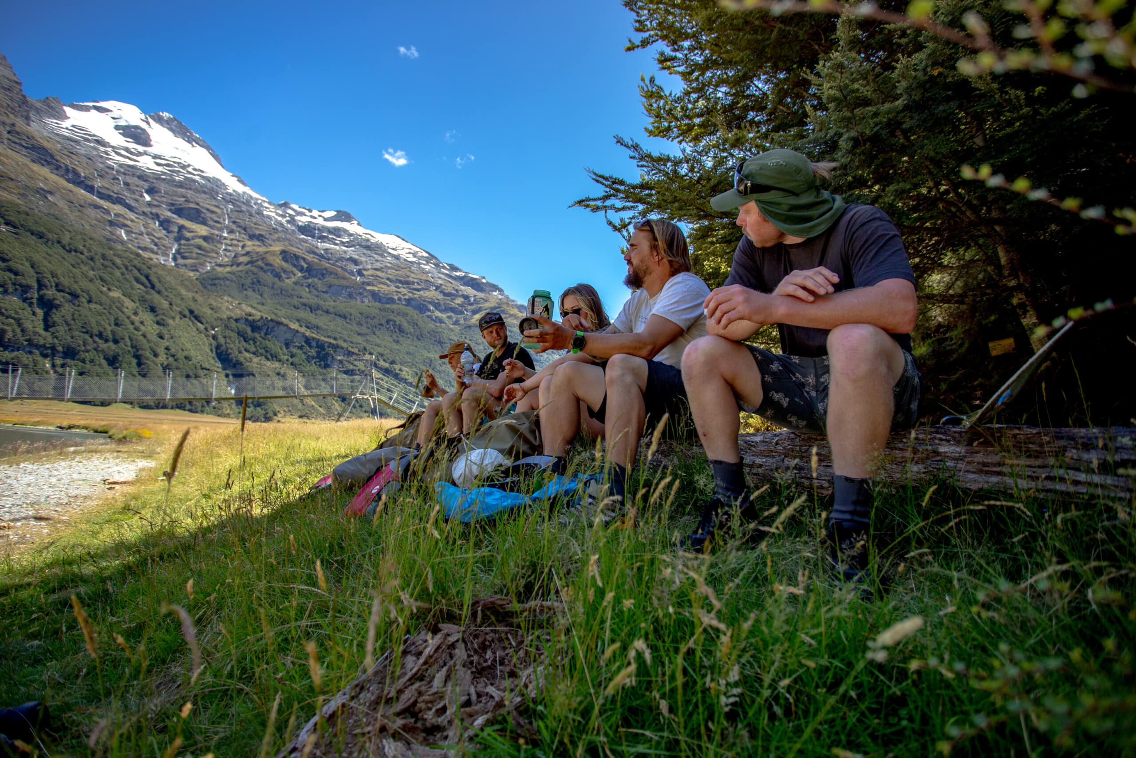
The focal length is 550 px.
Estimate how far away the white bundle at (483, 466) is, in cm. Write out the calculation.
Endpoints: (453, 479), (500, 452)
Physical span ≈ 26.7 cm
Span in the image = √((500 − 453)² + (479 − 452)²) = 54 px
Depth = focal length × physical span / span in the image = 550 × 26.7 / 54 = 271.9 cm
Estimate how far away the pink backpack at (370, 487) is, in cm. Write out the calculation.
Endpoints: (398, 464), (346, 517)
Physical span ≈ 37.7 cm
Span in the image = √((398 − 346)² + (517 − 464)²) = 74 px
Depth = focal length × physical span / span in the image = 550 × 37.7 / 74 = 280.2 cm
